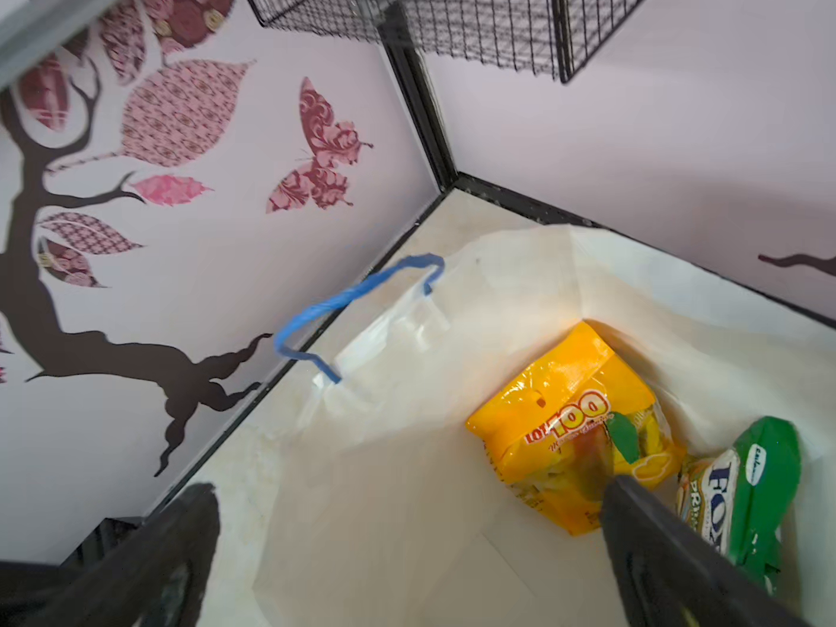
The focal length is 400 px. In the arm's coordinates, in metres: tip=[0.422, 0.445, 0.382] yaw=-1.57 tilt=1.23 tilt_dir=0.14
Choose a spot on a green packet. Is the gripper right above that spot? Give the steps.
Green packet: pixel (735, 488)
Spot straight below the gripper: (548, 613)
Error right in the image ~ 0.133 m
Error up in the image ~ 0.044 m
Image right, in the arm's axes = (cos(yaw), sin(yaw)) = (cos(-1.57), sin(-1.57)) = (0.001, -1.000)
Image up, in the arm's axes = (-sin(yaw), cos(yaw)) = (1.000, 0.001)
Move = error right * image right + error up * image up = 0.133 * (0.001, -1.000) + 0.044 * (1.000, 0.001) = (0.044, -0.133) m
Target = tip + move = (0.422, 0.445) + (0.044, -0.133) = (0.466, 0.312) m
Length of the move = sqrt(0.044**2 + (-0.133)**2) = 0.140 m
Lined up (within 0.02 m)? 0.140 >= 0.02, so no
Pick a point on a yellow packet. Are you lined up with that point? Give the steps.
Yellow packet: pixel (573, 426)
Spot straight below the gripper: (548, 613)
Error right in the image ~ 0.053 m
Error up in the image ~ 0.097 m
Image right, in the arm's axes = (cos(yaw), sin(yaw)) = (cos(-1.57), sin(-1.57)) = (0.001, -1.000)
Image up, in the arm's axes = (-sin(yaw), cos(yaw)) = (1.000, 0.001)
Move = error right * image right + error up * image up = 0.053 * (0.001, -1.000) + 0.097 * (1.000, 0.001) = (0.097, -0.053) m
Target = tip + move = (0.422, 0.445) + (0.097, -0.053) = (0.519, 0.392) m
Length of the move = sqrt(0.097**2 + (-0.053)**2) = 0.111 m
Lined up (within 0.02 m)? 0.111 >= 0.02, so no
